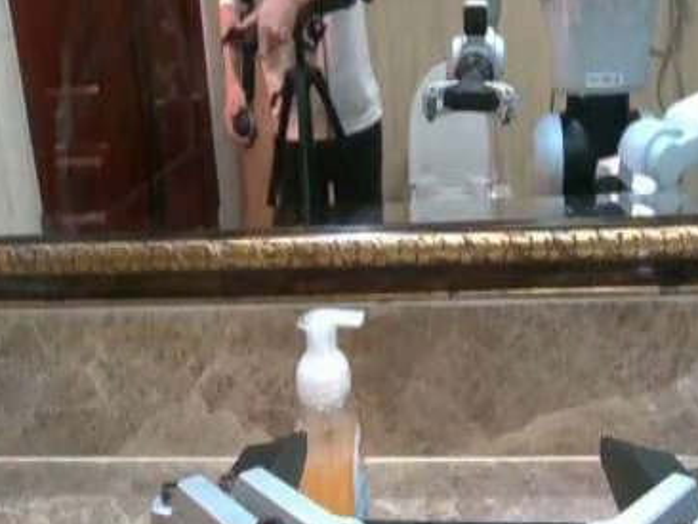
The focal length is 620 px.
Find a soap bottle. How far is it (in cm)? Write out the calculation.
Pixel: (332, 479)
Endpoints: (300, 414), (356, 413)
Apparent size = √((356 - 300)² + (414 - 413)²) = 56 px
Physical size ≈ 3.8 cm
Depth = focal length · physical size / apparent size = 620 · 3.8 / 56 = 42.1 cm
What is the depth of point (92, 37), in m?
1.698
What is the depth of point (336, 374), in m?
0.434
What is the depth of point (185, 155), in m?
1.788
